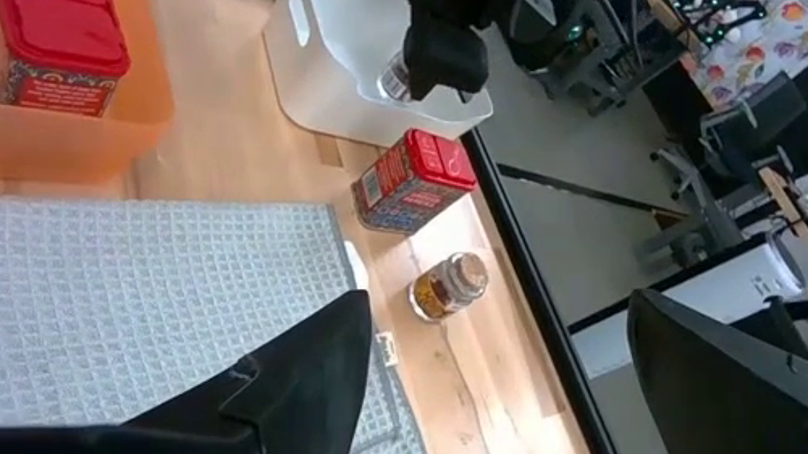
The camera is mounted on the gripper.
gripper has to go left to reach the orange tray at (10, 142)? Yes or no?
Yes.
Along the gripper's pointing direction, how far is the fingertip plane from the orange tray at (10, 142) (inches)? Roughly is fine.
6 in.
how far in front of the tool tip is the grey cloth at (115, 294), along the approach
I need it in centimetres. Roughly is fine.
15 cm.
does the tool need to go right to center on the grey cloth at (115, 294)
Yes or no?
No.
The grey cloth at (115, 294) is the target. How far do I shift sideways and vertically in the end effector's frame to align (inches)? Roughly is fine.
Left 8 in, down 3 in.
